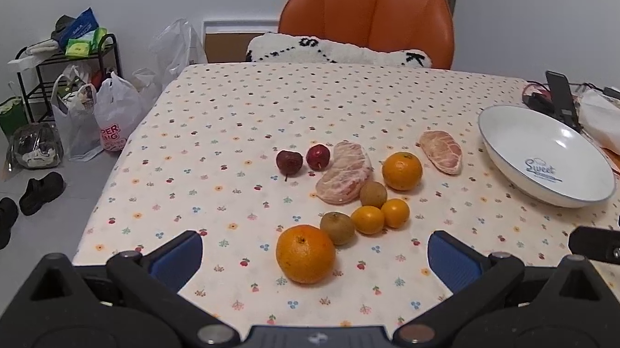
### Setting something down next to the small orange @ 401,169 but not between the large orange @ 306,250 and the small orange @ 401,169, which side of the small orange @ 401,169 should it go, left or right?
right

### If the small orange @ 401,169 were spun around to face directly toward the large orange @ 306,250, which side of the picture would it be facing, right or left?
left

